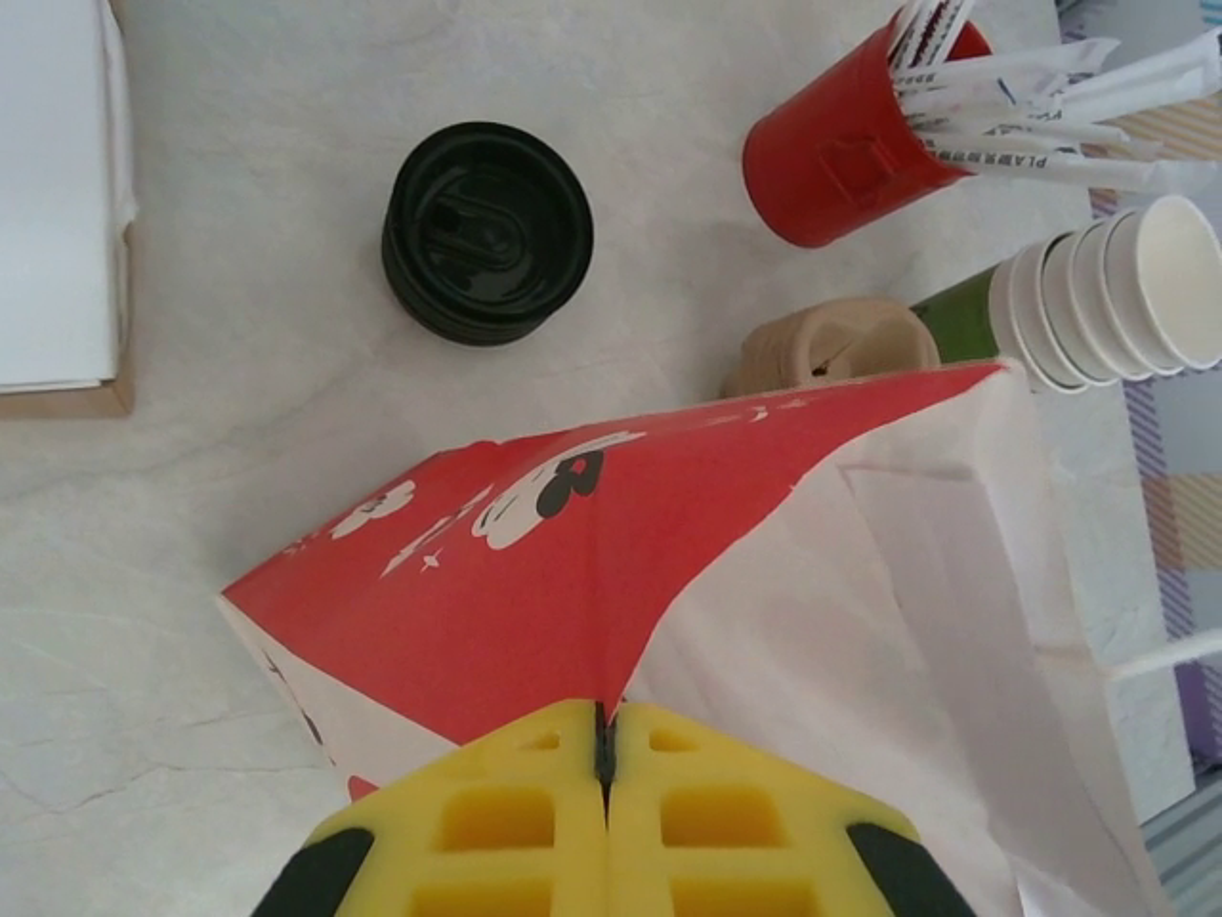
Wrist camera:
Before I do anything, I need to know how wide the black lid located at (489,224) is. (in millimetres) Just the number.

88

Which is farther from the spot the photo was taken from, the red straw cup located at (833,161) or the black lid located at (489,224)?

red straw cup

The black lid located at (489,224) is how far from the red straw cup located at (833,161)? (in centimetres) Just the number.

20.1

